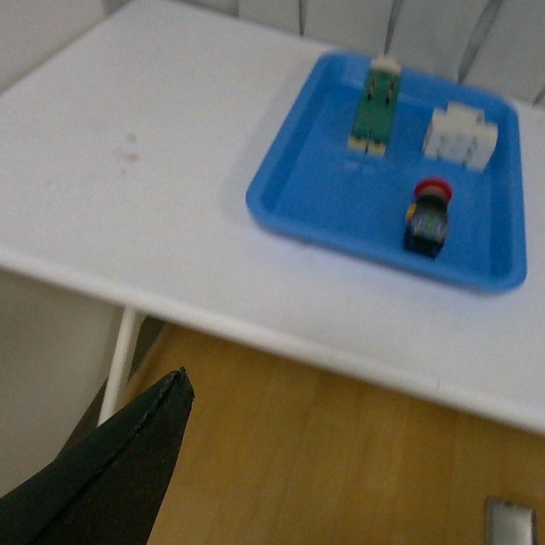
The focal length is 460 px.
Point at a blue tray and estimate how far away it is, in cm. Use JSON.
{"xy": [333, 195], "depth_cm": 46.6}
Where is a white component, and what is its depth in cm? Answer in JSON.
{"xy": [459, 136], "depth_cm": 50.6}
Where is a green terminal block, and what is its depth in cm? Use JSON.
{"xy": [370, 131], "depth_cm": 49.4}
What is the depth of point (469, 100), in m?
0.578
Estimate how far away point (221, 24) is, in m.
0.644
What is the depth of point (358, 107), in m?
0.516
